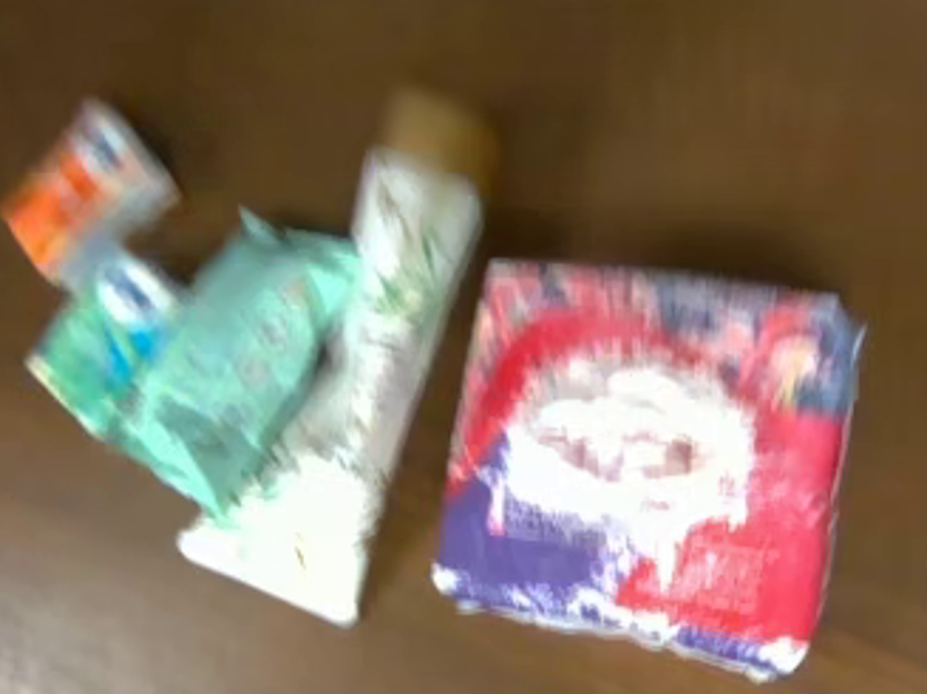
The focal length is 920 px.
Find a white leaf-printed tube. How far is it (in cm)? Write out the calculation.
Pixel: (290, 542)
Edge pixels: (263, 588), (470, 113)
Span in pixels = √((470 - 263)² + (588 - 113)²) = 518 px
True span ≈ 20.8 cm
Distance = focal length × true span / span in pixels = 920 × 20.8 / 518 = 36.9 cm
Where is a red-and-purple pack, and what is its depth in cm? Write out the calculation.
Pixel: (650, 443)
Edge pixels: (457, 436), (832, 493)
Span in pixels = √((832 - 457)² + (493 - 436)²) = 379 px
True span ≈ 13.0 cm
Distance = focal length × true span / span in pixels = 920 × 13.0 / 379 = 31.6 cm
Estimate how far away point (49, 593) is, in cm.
44.0
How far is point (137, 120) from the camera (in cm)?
46.2
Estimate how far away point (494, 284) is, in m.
0.34
